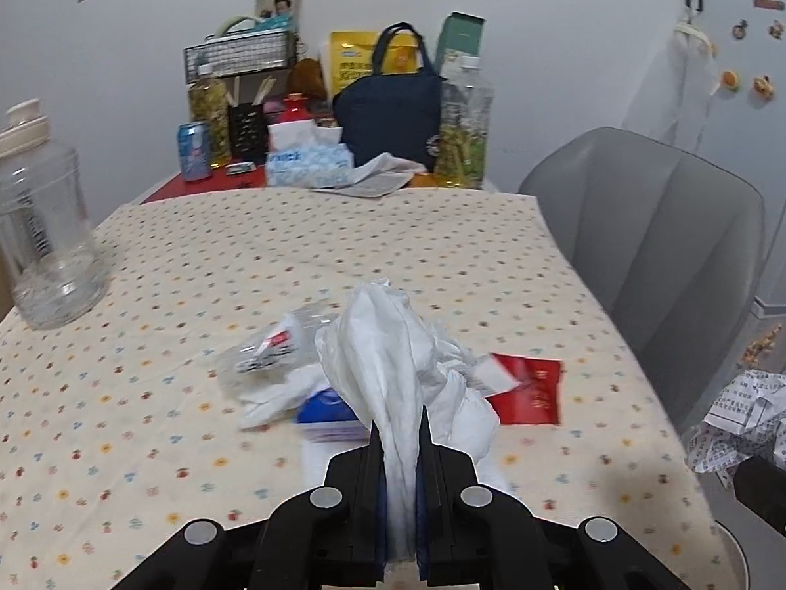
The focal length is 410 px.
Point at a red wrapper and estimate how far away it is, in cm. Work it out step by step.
Pixel: (527, 395)
Opposite edges: (523, 424), (527, 357)
Apparent size = √((527 − 523)² + (424 − 357)²) = 67 px
Real size ≈ 4.5 cm
Depth = focal length × real size / apparent size = 410 × 4.5 / 67 = 27.5 cm
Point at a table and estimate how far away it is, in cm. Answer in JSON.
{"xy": [146, 395], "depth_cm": 25.2}
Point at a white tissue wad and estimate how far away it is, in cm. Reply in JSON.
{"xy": [399, 370], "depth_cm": 10.7}
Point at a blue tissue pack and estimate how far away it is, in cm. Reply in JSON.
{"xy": [329, 415], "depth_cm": 22.2}
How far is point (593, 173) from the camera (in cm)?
64.2
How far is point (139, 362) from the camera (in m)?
0.279
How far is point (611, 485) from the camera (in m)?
0.211
